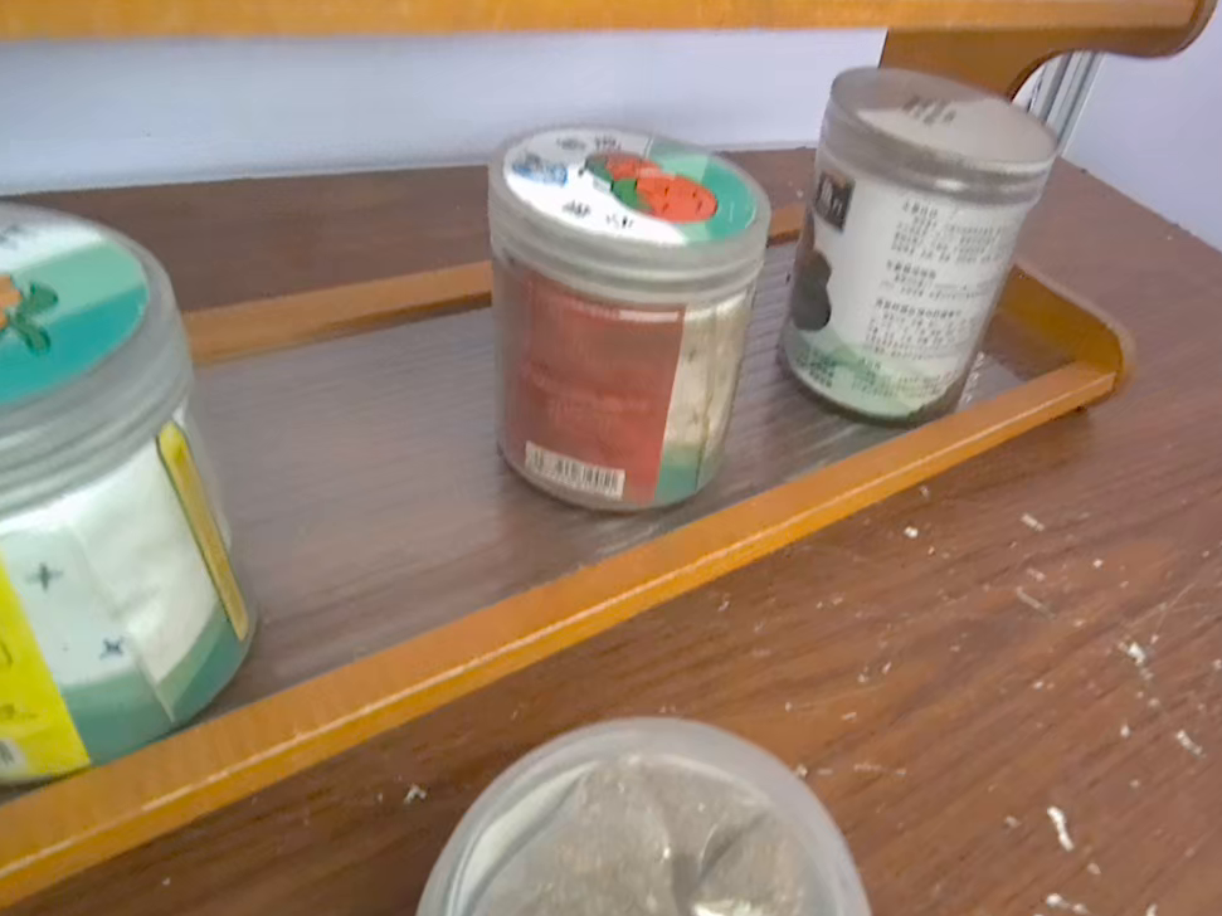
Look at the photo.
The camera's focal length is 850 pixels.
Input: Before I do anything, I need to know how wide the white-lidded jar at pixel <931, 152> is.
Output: 7.9 cm
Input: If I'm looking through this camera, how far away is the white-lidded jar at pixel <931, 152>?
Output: 28.4 cm
